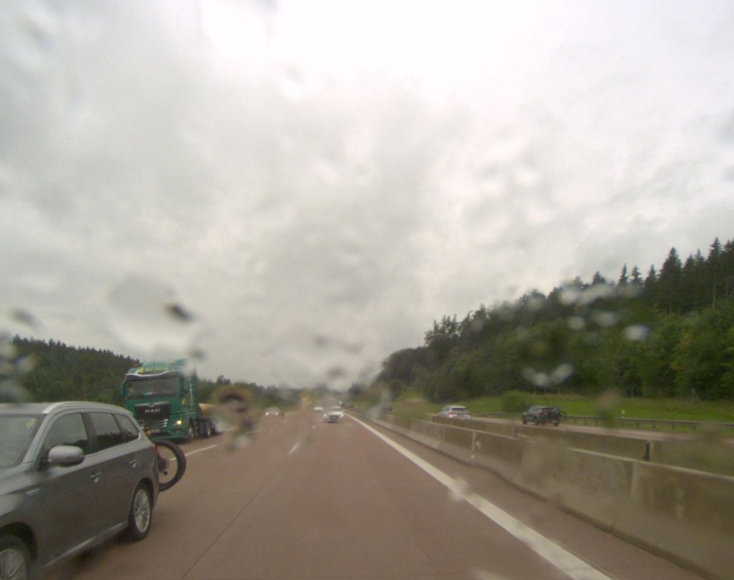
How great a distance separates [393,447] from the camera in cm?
1829

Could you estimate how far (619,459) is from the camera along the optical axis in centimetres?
1012

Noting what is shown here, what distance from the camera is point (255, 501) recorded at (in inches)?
343

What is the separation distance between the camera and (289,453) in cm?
1716

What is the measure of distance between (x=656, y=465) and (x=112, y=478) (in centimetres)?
856

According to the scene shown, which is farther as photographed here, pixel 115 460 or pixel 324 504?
pixel 324 504

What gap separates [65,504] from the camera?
409 centimetres

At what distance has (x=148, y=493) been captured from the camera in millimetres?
6207

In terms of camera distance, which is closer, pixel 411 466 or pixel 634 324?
pixel 411 466

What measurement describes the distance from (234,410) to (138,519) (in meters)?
31.1

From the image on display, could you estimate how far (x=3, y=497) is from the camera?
3.56 metres

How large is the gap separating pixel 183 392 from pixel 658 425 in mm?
31238

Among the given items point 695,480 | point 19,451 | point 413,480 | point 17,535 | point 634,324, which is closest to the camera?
point 17,535

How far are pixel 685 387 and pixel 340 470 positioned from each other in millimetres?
53265

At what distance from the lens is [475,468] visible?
11536 millimetres

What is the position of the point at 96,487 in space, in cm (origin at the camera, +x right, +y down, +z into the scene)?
(-263, 187, 472)

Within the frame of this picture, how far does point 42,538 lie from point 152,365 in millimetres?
21338

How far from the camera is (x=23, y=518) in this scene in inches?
143

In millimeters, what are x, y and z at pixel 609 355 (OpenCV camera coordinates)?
(30336, 8640, 69221)

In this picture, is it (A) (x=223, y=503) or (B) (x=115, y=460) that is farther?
(A) (x=223, y=503)

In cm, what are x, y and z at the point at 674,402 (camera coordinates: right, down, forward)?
(2718, 1017, 4816)

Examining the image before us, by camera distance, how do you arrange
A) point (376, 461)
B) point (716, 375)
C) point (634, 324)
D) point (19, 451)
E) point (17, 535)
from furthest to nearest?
point (634, 324) > point (716, 375) > point (376, 461) > point (19, 451) > point (17, 535)

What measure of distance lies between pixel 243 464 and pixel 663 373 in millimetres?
58210
